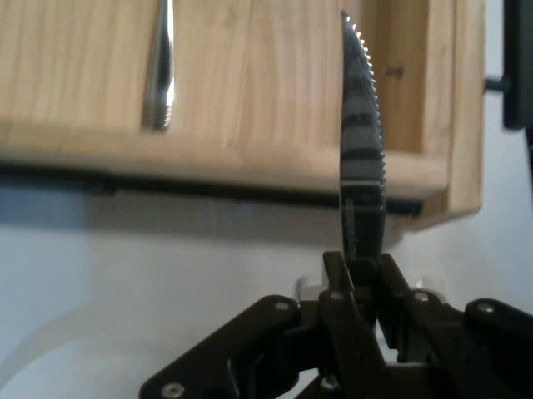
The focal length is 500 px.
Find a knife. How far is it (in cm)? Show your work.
Position in the image: (360, 140)
Edges: (341, 136), (381, 136)
Span in the image = 381 - 341 = 40 px
Physical span ≈ 1.3 cm
Depth = focal length × physical span / span in the image = 500 × 1.3 / 40 = 16.2 cm
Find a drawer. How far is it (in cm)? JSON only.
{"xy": [249, 84], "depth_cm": 37.7}
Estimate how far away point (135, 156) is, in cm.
28.1
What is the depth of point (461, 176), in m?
0.29
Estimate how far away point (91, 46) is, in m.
0.37
